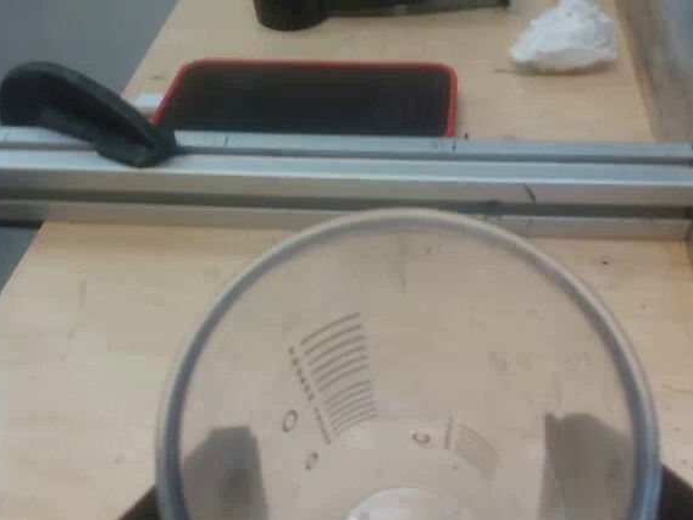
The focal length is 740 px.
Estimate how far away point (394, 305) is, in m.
0.10
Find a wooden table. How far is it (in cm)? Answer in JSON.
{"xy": [79, 366], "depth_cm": 28.3}
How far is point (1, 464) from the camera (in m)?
0.25
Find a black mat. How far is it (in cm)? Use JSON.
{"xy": [311, 98], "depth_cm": 38.1}
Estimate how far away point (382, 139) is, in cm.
32.8
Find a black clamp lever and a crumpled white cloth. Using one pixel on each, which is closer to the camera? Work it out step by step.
Black clamp lever: pixel (79, 110), depth ≈ 31.5 cm
Crumpled white cloth: pixel (566, 36), depth ≈ 40.5 cm
Compare the depths: 31.5 < 40.5
Closer: black clamp lever
